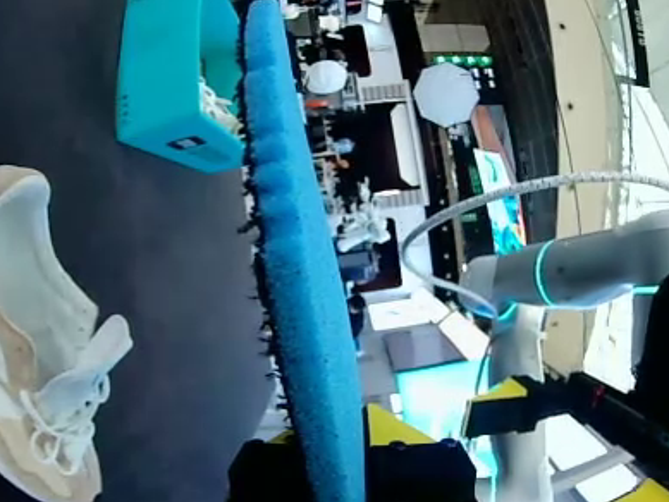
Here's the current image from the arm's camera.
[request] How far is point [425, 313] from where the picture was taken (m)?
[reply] 6.752 m
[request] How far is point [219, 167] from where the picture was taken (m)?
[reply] 0.761 m
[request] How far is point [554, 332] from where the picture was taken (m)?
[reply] 5.415 m
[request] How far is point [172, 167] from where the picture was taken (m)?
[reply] 0.623 m
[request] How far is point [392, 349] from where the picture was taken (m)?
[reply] 6.369 m
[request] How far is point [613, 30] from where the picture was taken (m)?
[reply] 3.424 m
